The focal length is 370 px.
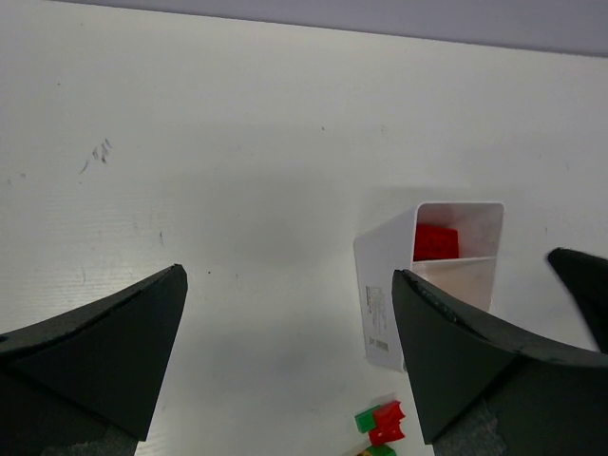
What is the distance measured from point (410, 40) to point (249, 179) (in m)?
0.32

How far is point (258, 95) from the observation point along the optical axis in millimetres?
437

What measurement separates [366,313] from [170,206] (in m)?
0.23

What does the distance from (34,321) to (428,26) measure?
1.909ft

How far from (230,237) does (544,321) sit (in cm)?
42.2

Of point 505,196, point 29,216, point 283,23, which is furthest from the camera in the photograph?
point 505,196

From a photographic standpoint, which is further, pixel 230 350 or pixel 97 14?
pixel 97 14

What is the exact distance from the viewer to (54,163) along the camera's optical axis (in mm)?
358

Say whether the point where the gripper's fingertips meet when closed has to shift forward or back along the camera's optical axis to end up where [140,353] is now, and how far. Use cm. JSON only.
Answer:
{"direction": "back", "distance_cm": 4.0}

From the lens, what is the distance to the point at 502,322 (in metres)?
0.09

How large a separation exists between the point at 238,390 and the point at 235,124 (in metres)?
0.28

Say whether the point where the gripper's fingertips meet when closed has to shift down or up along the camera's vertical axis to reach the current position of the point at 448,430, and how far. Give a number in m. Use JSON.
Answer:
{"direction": "down", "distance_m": 0.033}

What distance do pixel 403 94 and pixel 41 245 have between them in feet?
1.49

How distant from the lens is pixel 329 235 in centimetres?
42.3

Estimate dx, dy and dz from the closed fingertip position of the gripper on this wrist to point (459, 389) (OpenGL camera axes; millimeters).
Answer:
(43, -20, 62)

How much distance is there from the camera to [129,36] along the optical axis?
40.7 cm

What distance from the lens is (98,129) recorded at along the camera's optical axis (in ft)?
1.23

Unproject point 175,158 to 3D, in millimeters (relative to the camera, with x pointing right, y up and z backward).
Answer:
(-135, 76, -392)

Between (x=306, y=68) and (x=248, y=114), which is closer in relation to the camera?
(x=248, y=114)

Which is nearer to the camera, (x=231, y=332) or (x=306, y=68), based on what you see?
(x=231, y=332)

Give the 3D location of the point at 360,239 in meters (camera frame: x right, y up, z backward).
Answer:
(0.064, -0.011, -0.413)

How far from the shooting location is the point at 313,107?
454mm

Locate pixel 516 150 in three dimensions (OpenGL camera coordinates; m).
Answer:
(0.312, 0.116, -0.538)

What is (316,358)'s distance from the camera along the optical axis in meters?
0.39

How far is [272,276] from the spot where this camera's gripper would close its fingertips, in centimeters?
24.9

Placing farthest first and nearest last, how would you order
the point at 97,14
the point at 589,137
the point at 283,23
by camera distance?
the point at 589,137 → the point at 283,23 → the point at 97,14

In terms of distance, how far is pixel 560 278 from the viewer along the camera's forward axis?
238 mm
